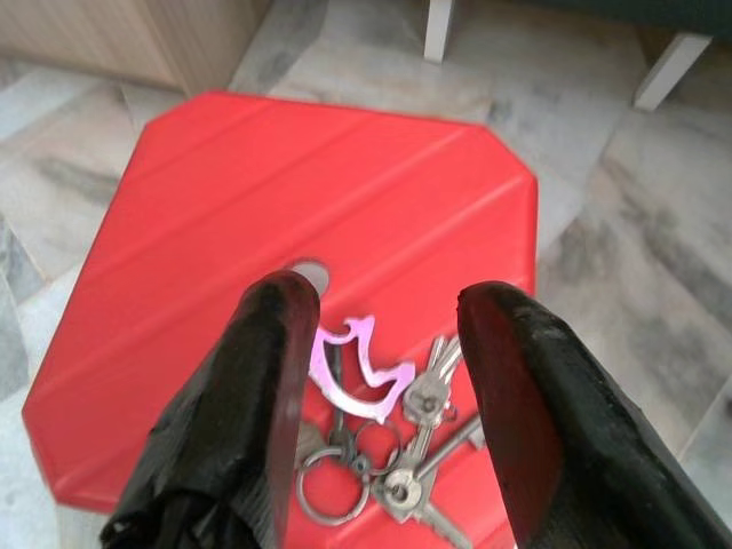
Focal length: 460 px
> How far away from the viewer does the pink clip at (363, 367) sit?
Approx. 227 millimetres
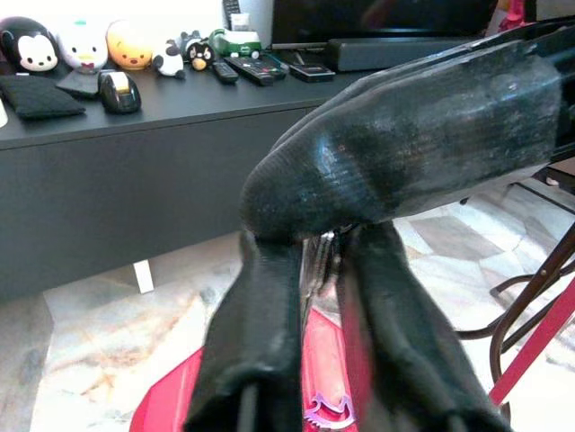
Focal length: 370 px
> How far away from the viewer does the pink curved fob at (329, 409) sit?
Approx. 413 millimetres
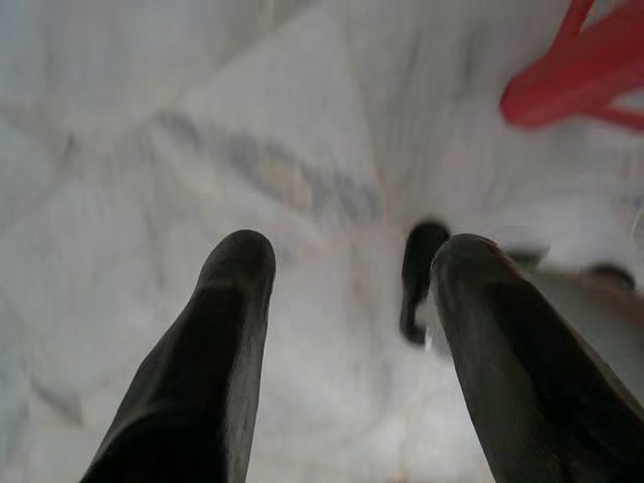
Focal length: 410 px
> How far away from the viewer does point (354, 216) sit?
Approx. 645 millimetres
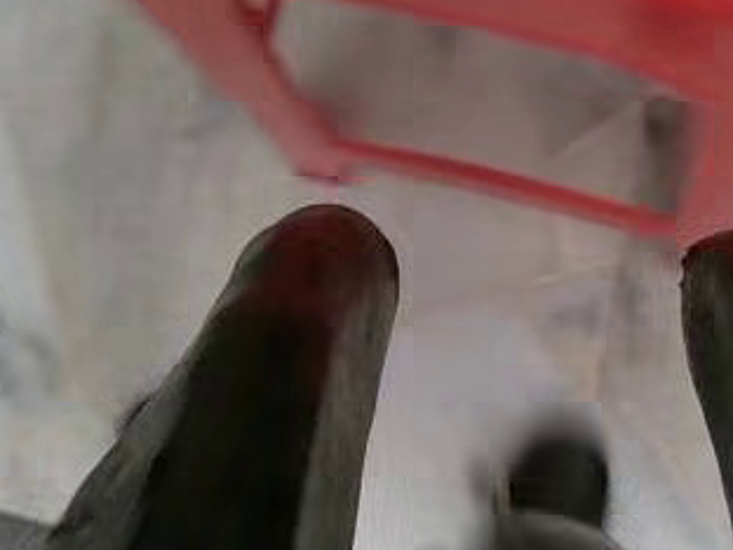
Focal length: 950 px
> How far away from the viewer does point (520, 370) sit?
Approx. 639 millimetres
